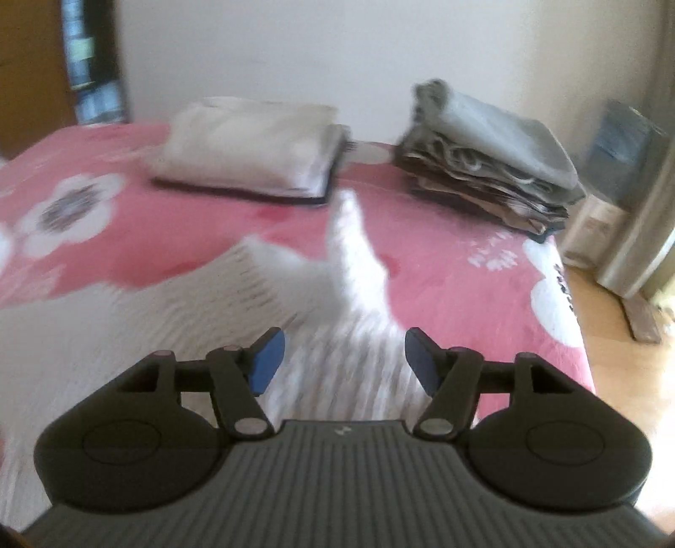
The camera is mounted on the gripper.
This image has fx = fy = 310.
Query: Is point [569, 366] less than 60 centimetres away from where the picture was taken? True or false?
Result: True.
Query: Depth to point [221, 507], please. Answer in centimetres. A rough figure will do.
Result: 4
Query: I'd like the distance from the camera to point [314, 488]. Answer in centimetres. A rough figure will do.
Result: 4
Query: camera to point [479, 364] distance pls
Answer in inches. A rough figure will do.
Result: 3
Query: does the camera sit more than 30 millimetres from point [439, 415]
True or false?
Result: True.
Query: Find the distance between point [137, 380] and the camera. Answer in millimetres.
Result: 69
